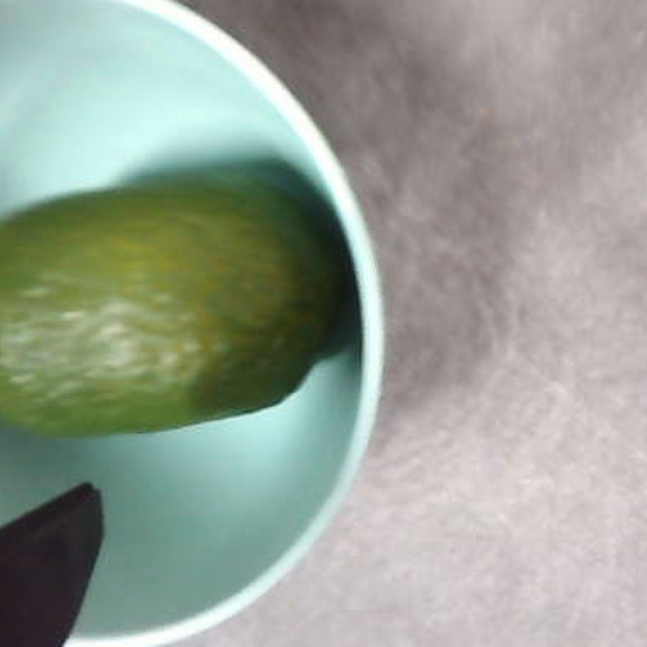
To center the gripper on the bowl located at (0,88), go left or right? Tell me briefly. Should be left.
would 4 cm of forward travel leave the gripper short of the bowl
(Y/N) Y.
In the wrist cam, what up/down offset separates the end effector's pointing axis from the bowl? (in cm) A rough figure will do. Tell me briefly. Around 6 cm up, I think.
